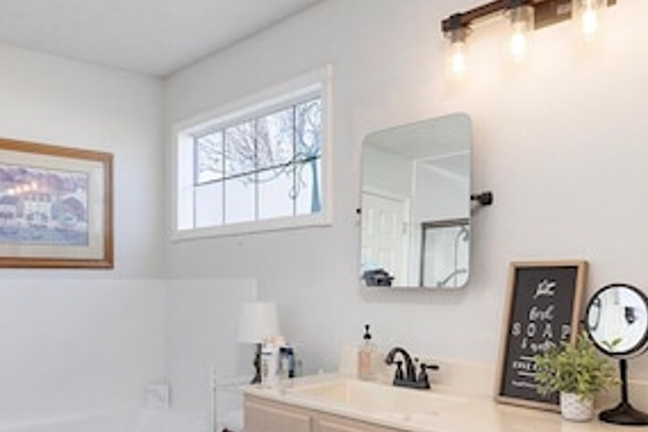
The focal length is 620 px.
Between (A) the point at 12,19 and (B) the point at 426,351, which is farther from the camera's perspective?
(A) the point at 12,19

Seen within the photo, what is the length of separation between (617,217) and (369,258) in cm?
97

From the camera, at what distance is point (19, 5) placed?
9.54 feet

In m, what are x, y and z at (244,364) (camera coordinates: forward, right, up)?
(3.23, -0.43, -0.80)

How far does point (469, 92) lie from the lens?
7.86 feet

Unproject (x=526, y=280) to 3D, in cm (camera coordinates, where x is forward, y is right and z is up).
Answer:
(216, 67, -23)

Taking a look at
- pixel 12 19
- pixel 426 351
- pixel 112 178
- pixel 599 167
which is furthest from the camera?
pixel 112 178

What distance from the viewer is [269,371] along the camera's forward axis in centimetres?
254

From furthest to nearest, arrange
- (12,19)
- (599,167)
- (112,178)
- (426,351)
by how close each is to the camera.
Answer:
(112,178) → (12,19) → (426,351) → (599,167)

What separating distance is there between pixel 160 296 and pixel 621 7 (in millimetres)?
2859

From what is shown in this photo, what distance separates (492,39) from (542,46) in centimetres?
19

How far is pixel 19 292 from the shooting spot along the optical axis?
326cm

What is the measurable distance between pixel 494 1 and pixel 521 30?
0.22 meters

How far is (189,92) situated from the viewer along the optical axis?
3.77 metres

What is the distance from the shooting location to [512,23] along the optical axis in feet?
7.23

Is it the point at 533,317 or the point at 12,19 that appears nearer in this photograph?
the point at 533,317

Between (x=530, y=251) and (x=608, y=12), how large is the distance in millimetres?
766

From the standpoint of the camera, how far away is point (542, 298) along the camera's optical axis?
2.10 meters

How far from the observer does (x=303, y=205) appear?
3.06 meters

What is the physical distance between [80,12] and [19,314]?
161 centimetres

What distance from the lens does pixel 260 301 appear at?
3.08 m

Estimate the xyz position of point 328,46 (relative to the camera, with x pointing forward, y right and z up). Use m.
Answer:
(2.93, 0.00, 0.75)
